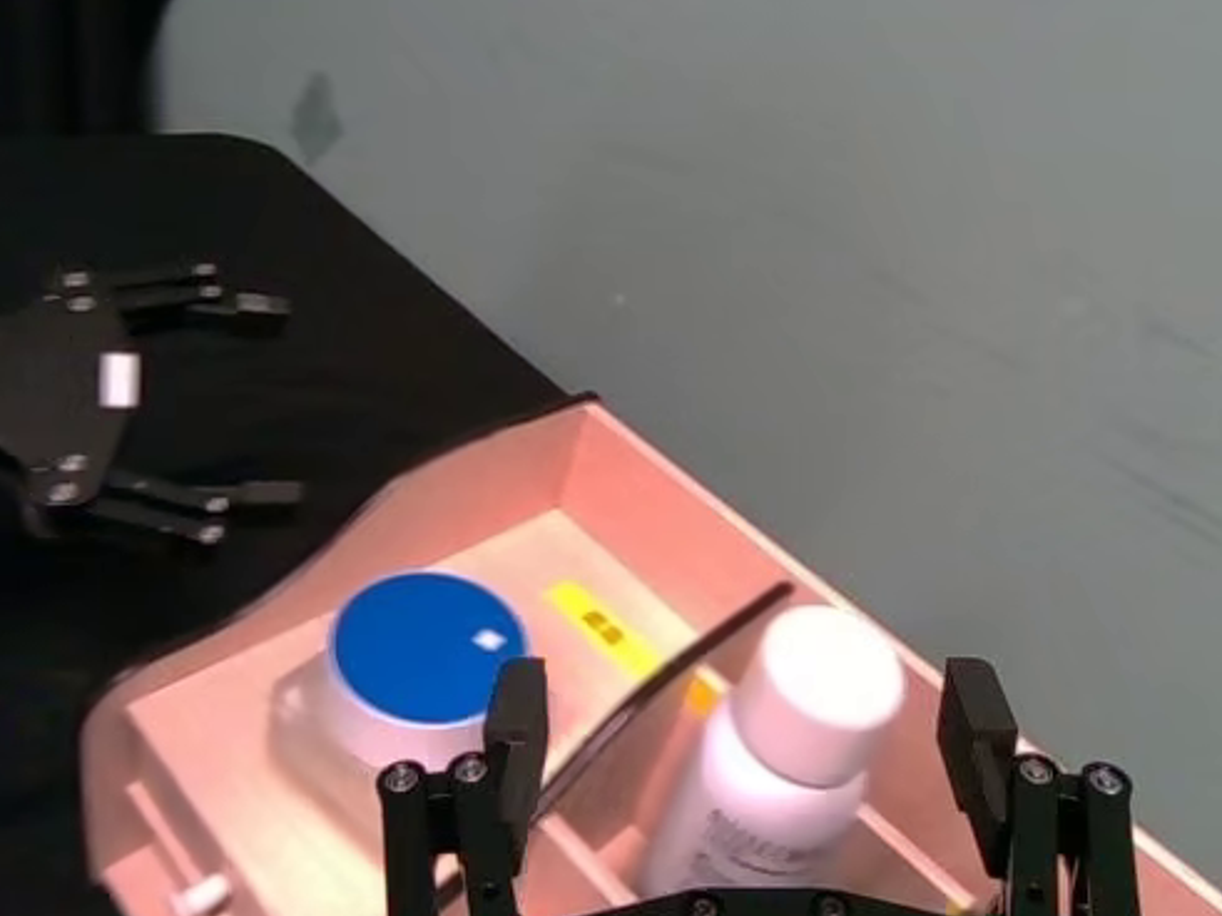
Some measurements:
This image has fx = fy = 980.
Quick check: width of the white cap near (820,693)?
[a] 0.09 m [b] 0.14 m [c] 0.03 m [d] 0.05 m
[c] 0.03 m
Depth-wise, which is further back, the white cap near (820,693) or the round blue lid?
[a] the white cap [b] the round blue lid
[b] the round blue lid
